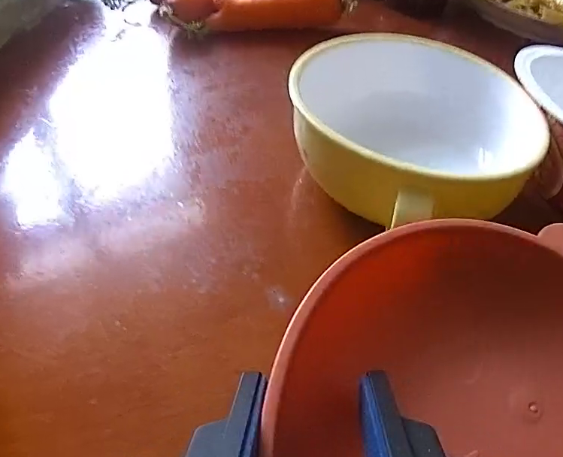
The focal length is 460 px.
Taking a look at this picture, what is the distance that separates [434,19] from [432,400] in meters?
0.342

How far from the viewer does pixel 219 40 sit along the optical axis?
31.4 cm

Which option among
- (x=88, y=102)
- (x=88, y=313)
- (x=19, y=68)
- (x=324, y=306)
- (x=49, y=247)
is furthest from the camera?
(x=19, y=68)

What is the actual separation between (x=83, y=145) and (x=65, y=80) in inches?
3.49

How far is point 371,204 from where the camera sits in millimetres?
168

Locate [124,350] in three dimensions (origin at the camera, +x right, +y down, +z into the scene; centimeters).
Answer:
(-5.7, 4.3, 15.5)

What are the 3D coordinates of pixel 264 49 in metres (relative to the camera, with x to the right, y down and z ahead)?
(-0.013, -0.124, 0.303)

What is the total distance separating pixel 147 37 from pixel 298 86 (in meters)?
0.200

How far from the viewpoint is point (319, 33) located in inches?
12.69

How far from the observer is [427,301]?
0.436ft

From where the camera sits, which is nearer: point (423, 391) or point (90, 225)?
point (423, 391)

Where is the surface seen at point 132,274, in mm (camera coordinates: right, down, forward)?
(-60, 18, 177)

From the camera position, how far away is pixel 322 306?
11.8 cm

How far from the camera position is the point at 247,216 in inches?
7.79

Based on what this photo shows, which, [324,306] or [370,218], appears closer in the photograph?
[324,306]

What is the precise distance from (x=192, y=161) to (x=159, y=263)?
63 mm

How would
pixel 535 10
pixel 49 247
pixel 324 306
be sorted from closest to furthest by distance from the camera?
pixel 324 306
pixel 49 247
pixel 535 10

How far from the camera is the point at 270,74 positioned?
0.278 metres

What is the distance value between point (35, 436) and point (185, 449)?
0.055m

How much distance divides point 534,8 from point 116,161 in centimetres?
39.4

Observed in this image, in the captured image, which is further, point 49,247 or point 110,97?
point 110,97

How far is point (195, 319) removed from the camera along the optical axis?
0.164m

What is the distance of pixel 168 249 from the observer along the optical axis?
0.185 metres
